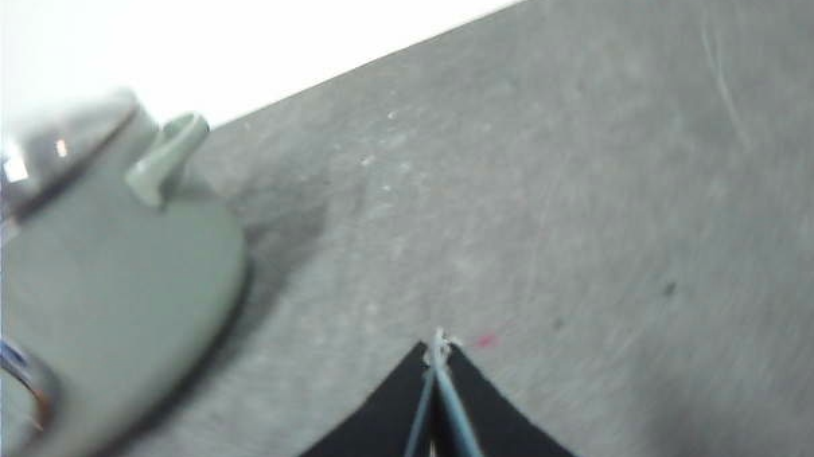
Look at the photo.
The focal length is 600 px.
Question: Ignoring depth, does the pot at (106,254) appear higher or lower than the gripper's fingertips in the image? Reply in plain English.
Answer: In the image, the pot at (106,254) appears higher than the gripper's fingertips.

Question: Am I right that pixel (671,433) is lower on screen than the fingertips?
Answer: Yes.

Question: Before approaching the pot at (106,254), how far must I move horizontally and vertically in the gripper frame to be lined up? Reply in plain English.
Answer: Move the gripper 176 mm left and 53 mm down.

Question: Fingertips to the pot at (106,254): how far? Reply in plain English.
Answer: 259 mm in a straight line.

